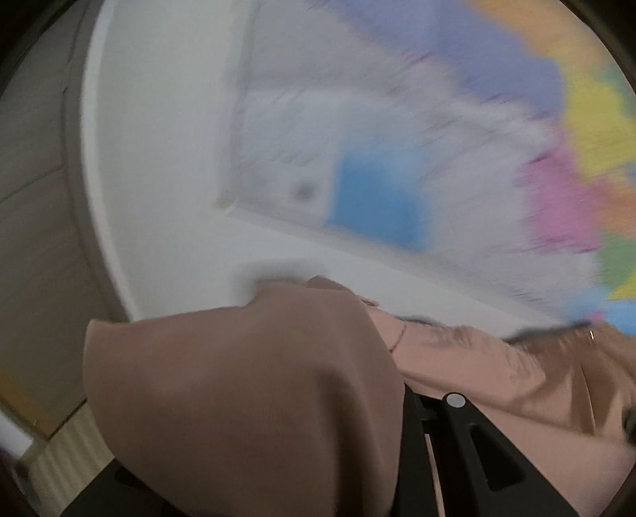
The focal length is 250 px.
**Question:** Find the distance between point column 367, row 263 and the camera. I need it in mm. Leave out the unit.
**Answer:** 268

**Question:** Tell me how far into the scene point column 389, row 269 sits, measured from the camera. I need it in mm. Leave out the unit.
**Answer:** 259

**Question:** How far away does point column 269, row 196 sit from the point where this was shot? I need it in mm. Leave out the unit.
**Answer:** 280

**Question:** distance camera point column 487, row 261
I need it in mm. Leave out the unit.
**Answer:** 202

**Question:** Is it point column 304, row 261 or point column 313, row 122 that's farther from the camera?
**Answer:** point column 304, row 261

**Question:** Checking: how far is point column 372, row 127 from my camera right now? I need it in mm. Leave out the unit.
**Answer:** 192

